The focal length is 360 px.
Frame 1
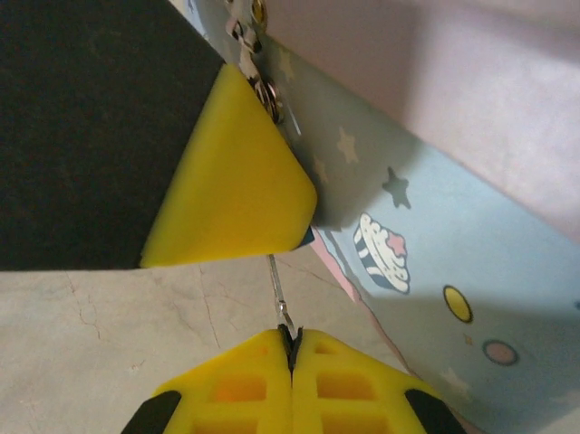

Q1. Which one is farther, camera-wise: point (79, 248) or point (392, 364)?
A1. Comparing point (79, 248) with point (392, 364), the object at greater depth is point (392, 364).

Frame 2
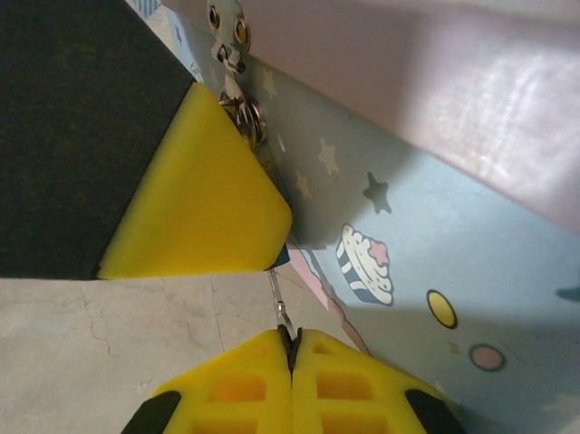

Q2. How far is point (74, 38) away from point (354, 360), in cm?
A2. The Euclidean distance from point (74, 38) to point (354, 360) measures 7.5 cm.

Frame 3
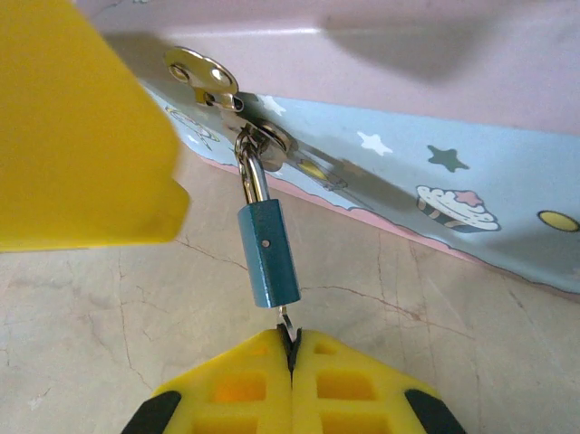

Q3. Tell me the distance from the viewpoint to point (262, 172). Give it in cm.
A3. Point (262, 172) lies at roughly 8.5 cm from the camera.

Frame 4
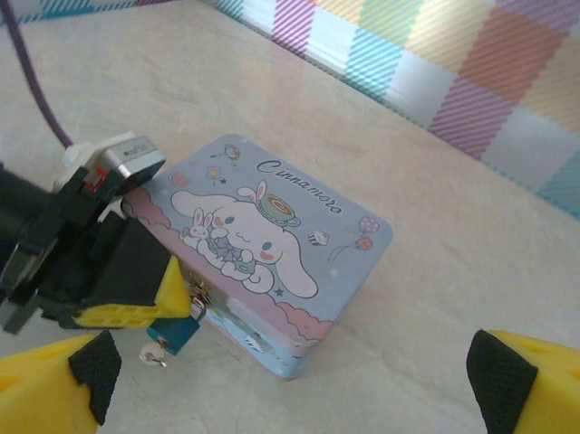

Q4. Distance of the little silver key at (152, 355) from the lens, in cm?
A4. In this image, the depth of the little silver key at (152, 355) is roughly 21.4 cm.

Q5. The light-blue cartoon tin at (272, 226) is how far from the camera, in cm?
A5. The light-blue cartoon tin at (272, 226) is at a depth of 26.3 cm.

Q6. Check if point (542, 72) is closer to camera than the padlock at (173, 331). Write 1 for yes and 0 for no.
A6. 0

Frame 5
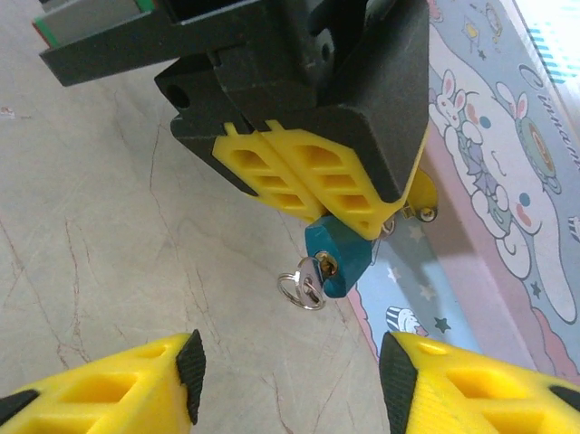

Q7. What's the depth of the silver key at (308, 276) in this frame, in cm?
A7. The range from the camera to the silver key at (308, 276) is 10.3 cm.

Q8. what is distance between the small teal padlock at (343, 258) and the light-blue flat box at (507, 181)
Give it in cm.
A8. Taking depth into account, the small teal padlock at (343, 258) and the light-blue flat box at (507, 181) are 8.1 cm apart.

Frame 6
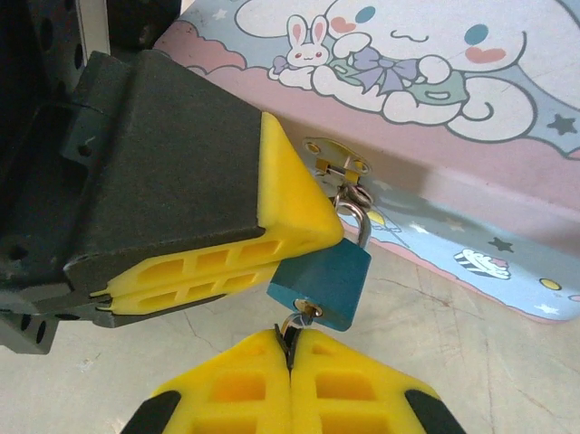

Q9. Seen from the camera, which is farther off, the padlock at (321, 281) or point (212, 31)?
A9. Of the two, the padlock at (321, 281) and point (212, 31), the farther is point (212, 31).

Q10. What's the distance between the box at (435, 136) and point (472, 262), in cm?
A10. Between the box at (435, 136) and point (472, 262), the distance is 5.0 cm.

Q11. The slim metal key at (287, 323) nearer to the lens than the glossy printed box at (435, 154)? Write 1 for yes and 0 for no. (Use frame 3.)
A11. 0

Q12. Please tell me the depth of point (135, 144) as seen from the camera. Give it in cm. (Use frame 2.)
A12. Point (135, 144) appears at a camera distance of 5.3 cm.

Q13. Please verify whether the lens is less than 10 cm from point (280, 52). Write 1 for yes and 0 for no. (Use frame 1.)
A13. 1

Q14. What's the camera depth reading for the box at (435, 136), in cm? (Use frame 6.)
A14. The range from the camera to the box at (435, 136) is 8.6 cm.

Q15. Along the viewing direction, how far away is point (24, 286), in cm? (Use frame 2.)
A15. The distance between the lens and point (24, 286) is 29.5 cm.

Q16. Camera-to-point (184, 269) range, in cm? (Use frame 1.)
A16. Measured from the camera, point (184, 269) is 20.2 cm away.

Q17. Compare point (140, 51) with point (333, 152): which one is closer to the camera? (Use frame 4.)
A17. From the camera's viewpoint, the closer of point (140, 51) and point (333, 152) is point (333, 152).

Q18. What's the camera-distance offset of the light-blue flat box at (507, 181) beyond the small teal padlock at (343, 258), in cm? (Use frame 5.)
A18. Relative to the camera, the light-blue flat box at (507, 181) is deeper than the small teal padlock at (343, 258) by 3.1 cm.

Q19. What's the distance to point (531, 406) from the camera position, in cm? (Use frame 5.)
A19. The distance from the camera to point (531, 406) comes out to 5.8 cm.

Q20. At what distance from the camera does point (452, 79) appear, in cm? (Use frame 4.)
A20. The z-distance from the camera to point (452, 79) is 49.4 cm.

